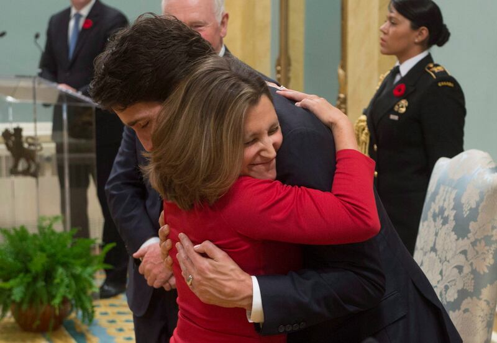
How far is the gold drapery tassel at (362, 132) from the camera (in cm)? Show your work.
Endpoints: (360, 115), (367, 155)
Physical size: about 21.8 cm
Apparent size = sqrt((367 - 360)^2 + (155 - 115)^2) = 41 px
Focal length: about 740 px
Distance = focal length * physical size / apparent size = 740 * 21.8 / 41 = 393.5 cm
